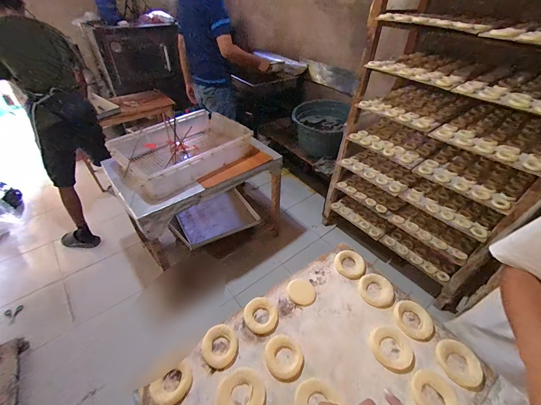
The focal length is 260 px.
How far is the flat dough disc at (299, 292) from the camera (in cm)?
64.9
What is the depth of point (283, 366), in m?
0.534
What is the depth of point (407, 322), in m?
0.596
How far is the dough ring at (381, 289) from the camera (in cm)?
65.6
